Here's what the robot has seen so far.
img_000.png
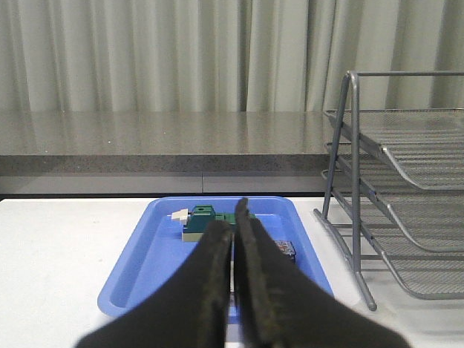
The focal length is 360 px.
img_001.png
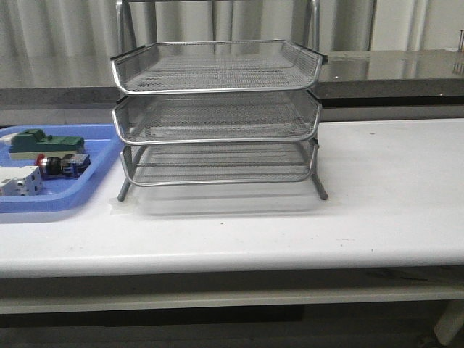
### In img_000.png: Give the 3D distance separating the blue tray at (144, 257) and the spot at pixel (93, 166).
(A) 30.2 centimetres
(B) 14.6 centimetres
A

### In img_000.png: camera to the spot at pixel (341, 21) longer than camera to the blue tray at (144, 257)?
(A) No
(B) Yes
B

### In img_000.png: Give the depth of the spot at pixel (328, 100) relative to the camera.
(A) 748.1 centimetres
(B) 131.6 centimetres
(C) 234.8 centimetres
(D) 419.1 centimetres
B

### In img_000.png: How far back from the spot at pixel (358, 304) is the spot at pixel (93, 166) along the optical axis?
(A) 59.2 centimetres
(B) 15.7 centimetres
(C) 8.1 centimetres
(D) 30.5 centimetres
D

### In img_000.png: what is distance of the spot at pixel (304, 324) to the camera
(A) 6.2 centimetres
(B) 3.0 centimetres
A

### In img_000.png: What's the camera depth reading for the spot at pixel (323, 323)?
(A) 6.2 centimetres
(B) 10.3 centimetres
A

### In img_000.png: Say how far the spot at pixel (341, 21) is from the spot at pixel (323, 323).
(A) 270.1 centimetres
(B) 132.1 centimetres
B

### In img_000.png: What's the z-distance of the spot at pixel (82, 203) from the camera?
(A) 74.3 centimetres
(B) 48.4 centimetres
A

